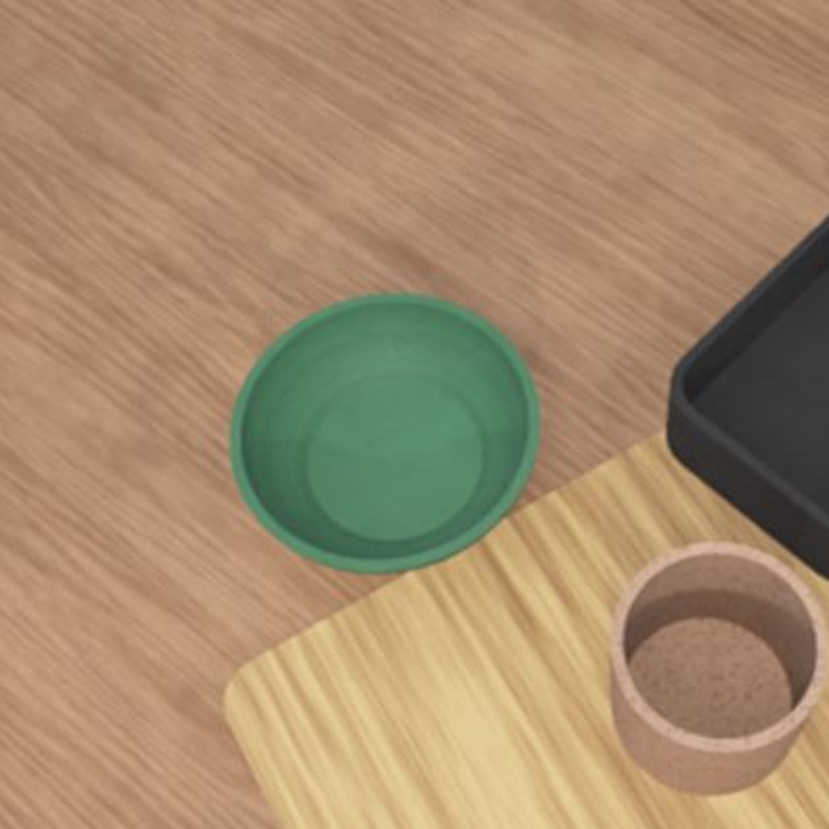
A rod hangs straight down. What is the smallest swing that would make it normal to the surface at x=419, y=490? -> approximately 0°
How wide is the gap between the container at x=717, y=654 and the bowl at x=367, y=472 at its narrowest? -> approximately 4.5 cm
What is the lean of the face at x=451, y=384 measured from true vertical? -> approximately 50°
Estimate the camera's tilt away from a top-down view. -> approximately 29°
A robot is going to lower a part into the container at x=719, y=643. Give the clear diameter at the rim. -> approximately 4.9 cm
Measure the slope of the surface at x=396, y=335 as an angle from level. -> approximately 54°
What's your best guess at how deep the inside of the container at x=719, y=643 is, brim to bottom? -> approximately 4.9 cm
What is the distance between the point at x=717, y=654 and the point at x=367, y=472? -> approximately 11.8 cm
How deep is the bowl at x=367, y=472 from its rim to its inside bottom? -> approximately 2.3 cm
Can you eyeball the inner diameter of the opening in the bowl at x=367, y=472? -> approximately 8.5 cm
